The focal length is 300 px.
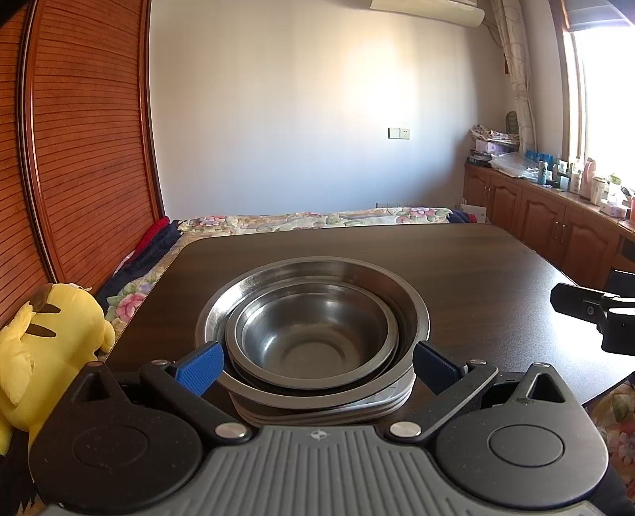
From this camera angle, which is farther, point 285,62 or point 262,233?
point 285,62

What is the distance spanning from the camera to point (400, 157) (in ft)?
6.75

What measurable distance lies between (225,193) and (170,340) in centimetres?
205.6

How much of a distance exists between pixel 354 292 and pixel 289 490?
0.23m

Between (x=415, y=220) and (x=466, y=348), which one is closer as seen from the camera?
(x=466, y=348)

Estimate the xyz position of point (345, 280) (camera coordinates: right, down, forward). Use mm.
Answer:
(22, 4, 278)

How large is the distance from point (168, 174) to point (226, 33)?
1211mm

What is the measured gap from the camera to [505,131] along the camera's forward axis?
1904 mm

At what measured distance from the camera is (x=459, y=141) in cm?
198.6

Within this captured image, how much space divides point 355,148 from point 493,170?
1020 millimetres

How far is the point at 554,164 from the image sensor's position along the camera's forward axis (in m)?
1.40

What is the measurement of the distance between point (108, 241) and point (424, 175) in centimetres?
211.9

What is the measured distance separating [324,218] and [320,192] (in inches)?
31.42

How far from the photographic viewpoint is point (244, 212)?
2.22 meters

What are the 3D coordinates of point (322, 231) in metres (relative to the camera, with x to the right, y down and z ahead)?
(0.001, -0.086, 0.576)

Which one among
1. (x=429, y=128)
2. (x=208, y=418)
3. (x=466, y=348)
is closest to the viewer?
(x=208, y=418)

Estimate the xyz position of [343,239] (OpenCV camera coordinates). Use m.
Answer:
(0.040, -0.067, 0.538)

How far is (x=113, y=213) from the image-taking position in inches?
34.85

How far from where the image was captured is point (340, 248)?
1.632 ft

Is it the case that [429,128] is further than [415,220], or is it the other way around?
[429,128]

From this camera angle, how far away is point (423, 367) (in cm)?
12.6

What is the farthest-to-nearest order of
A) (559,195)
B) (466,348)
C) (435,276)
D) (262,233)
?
(559,195) > (262,233) > (435,276) > (466,348)

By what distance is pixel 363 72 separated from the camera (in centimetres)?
175.7
